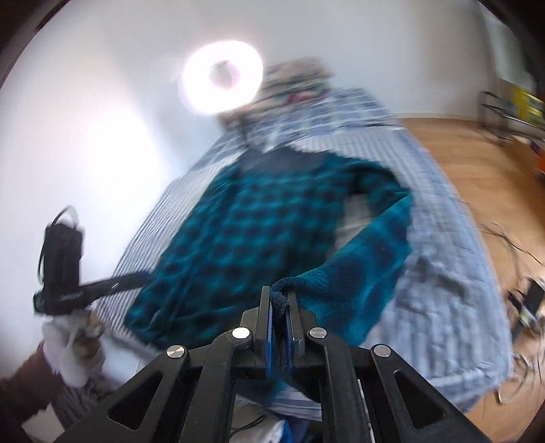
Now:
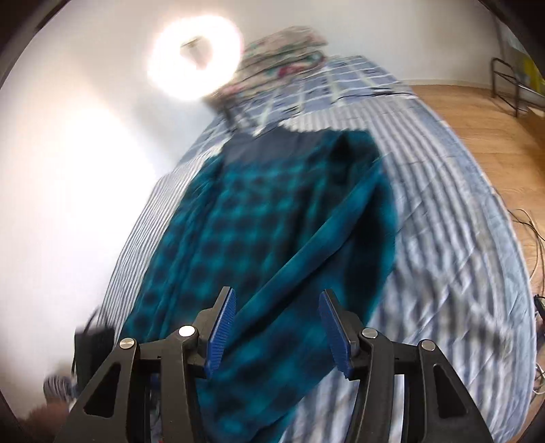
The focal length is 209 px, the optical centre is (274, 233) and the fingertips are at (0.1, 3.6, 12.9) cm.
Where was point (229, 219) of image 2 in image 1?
[246, 212]
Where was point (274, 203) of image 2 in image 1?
[284, 201]
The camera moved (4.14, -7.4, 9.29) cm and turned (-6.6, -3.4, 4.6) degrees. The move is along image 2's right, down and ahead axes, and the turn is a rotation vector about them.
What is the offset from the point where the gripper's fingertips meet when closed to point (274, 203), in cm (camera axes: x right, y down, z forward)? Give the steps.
In image 1: (284, 201)
Lens distortion: small
Corrected for the turn = (284, 201) rotated by (6.6, 3.4, -4.6) degrees = (293, 174)
Parallax in y = 174 - 203 = -29 px
Pixels from centre = 174 - 233 = -59 px
Depth = (focal length · move down - pixels from centre · move ahead) / parallax = (209 · (-7.4) - (-59) · 9.29) / (-29) = (-1546.6 - (-548.11)) / (-29) = -998.49 / (-29) = 34.4 cm
Right of the camera ≈ -0.1 cm
Down from the camera ≈ -5.1 cm
From the fingertips = (right, down, depth) - fingertips = (-0.1, -5.1, 34.4) - (0.1, 3.6, 12.9) = (-0.2, -8.7, 21.5) cm
Between the fingers? no
